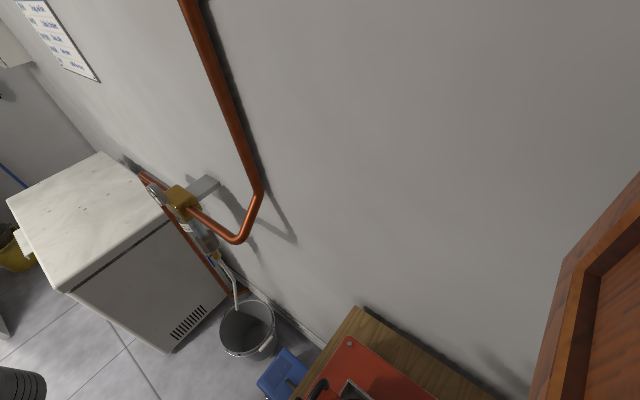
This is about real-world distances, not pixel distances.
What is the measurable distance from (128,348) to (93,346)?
245mm

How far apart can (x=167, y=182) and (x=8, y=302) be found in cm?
179.8

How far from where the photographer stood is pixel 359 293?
772 millimetres

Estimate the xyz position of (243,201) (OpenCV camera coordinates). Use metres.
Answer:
(-0.249, 0.005, 0.906)

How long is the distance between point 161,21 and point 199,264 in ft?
4.128

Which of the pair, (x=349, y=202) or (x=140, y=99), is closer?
(x=349, y=202)

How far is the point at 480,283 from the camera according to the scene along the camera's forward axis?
441 millimetres

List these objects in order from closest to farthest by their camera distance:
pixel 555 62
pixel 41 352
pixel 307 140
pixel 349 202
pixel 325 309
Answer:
pixel 555 62, pixel 307 140, pixel 349 202, pixel 325 309, pixel 41 352

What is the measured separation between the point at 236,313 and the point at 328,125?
142.7 centimetres

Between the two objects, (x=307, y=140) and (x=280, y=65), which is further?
(x=307, y=140)

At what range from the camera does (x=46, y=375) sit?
1.640m

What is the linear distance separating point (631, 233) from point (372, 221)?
0.379 meters

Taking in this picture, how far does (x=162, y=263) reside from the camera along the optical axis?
1.348m

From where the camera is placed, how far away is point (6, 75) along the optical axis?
6.771ft

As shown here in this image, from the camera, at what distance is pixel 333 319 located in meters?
1.094

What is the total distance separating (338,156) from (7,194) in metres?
3.192

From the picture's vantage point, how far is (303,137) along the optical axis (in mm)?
497

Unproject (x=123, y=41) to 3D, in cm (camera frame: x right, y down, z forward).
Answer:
(-51.3, -41.4, 72.7)

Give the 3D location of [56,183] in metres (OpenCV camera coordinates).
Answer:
(-1.448, -0.091, 1.531)

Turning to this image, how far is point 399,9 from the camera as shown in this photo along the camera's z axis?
0.898 feet

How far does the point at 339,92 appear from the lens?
0.384m

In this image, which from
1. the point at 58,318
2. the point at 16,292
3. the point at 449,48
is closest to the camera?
the point at 449,48
